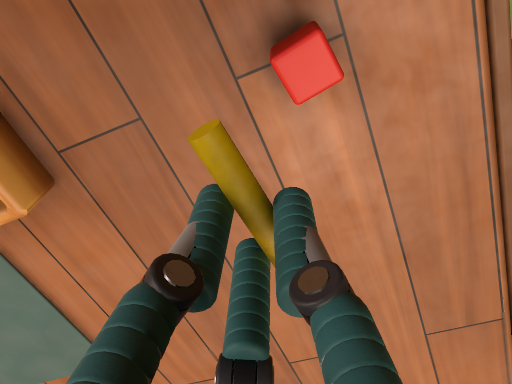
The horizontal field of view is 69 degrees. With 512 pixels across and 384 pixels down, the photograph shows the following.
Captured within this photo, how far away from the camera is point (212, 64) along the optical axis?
293mm

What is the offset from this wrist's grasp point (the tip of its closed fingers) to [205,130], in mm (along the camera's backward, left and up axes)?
(16, 14, 35)

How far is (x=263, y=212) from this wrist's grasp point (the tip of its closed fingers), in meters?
0.01

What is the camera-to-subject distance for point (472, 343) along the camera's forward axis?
46.6cm

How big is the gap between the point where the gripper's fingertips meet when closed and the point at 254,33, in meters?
0.20

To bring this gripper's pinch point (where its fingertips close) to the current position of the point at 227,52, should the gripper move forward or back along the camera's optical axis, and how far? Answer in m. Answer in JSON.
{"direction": "forward", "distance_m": 0.159}

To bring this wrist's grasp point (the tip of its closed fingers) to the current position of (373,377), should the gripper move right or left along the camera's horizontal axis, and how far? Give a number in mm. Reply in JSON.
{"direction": "right", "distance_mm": 22}

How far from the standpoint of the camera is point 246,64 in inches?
11.50

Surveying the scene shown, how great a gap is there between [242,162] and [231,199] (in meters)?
0.01

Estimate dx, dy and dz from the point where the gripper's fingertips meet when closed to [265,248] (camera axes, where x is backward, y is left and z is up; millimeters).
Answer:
(-4, -5, -5)

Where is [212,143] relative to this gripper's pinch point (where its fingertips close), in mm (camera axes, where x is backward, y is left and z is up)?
(18, 12, 30)

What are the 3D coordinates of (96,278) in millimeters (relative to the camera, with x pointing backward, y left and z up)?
(-428, 185, -100)

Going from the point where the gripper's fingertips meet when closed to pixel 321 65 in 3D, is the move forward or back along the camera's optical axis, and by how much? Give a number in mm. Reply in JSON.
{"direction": "forward", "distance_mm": 123}

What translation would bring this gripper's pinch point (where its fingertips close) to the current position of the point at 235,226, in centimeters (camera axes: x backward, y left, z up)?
(-25.1, 2.0, -2.0)

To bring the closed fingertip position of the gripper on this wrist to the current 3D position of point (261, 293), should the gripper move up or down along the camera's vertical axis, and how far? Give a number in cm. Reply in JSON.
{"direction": "down", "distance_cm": 1.8}

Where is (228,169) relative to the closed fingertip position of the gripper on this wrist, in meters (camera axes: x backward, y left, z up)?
(0.013, 0.007, 0.023)

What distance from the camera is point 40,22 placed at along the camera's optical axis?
11.07 inches

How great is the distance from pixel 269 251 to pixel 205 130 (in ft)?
0.16

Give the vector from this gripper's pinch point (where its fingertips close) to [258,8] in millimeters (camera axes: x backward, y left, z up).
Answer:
(-141, -3, 150)
